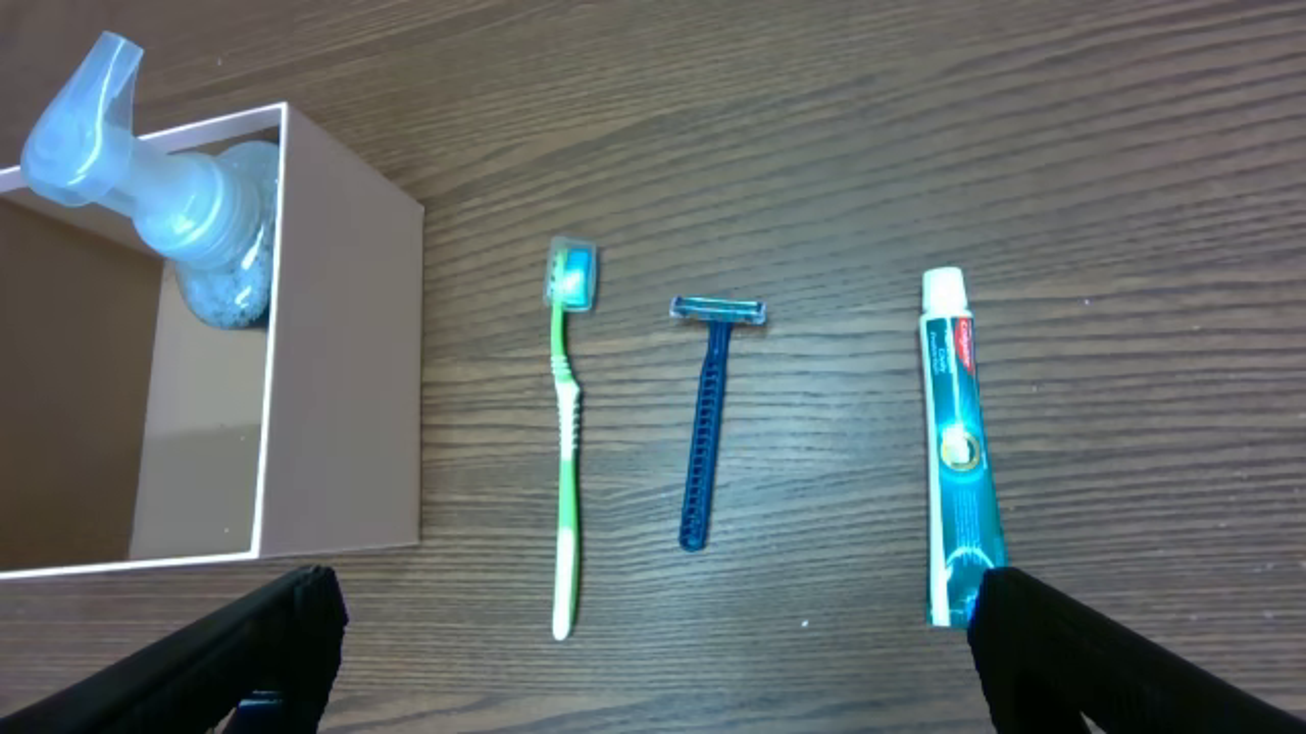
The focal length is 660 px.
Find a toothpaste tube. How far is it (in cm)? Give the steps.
Position in the image: (968, 549)
Edge pixels: (960, 269), (968, 624)
Size in the image = √((968 - 960)² + (624 - 269)²) = 355 px
Physical size ≈ 14.3 cm
Distance from the camera = focal length × physical size / size in the image = 660 × 14.3 / 355 = 26.6 cm
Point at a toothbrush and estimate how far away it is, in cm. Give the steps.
Position in the image: (574, 264)
Edge pixels: (570, 239), (570, 631)
Size in the image = 631 - 239 = 392 px
Physical size ≈ 18.7 cm
Distance from the camera = focal length × physical size / size in the image = 660 × 18.7 / 392 = 31.5 cm
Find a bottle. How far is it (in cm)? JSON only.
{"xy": [196, 200], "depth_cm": 24.2}
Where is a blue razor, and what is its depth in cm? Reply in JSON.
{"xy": [723, 312], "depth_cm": 30.1}
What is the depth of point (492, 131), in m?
0.375
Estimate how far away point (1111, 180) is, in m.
0.288
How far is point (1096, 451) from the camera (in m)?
0.267
